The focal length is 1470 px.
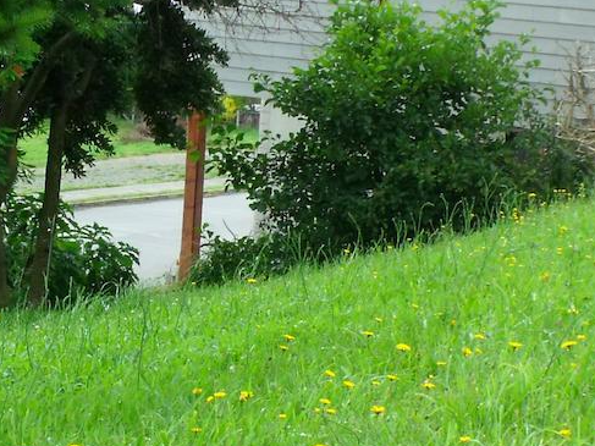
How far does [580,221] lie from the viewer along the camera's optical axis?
30.3ft

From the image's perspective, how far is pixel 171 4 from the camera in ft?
53.3

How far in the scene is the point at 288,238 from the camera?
51.4ft

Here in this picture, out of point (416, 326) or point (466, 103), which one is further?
point (466, 103)

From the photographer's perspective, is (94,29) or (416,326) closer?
(416,326)

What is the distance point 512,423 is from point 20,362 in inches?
107

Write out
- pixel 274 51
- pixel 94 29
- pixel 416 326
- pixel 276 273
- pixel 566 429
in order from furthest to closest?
pixel 274 51
pixel 276 273
pixel 94 29
pixel 416 326
pixel 566 429

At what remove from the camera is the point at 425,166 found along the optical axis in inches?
604

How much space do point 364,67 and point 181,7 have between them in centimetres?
236

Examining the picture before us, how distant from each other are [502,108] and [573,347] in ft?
34.8

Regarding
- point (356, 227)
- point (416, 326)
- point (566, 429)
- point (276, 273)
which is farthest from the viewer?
point (356, 227)

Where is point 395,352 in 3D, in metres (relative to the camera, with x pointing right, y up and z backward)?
(0.39, -0.52, -5.99)

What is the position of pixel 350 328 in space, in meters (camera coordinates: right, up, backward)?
(0.23, -0.46, -6.54)

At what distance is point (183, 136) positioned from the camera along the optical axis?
18658mm

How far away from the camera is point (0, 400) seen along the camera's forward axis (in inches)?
232

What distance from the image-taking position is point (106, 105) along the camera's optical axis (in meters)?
16.8

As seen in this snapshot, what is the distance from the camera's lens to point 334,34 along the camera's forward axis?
1654 centimetres

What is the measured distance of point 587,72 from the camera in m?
16.8

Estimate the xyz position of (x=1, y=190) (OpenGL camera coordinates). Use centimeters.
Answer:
(-330, 37, -1619)

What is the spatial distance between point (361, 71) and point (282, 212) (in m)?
1.84

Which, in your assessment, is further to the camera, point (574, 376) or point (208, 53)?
point (208, 53)

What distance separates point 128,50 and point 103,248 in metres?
6.11

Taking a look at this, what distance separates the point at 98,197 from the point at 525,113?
2137 cm
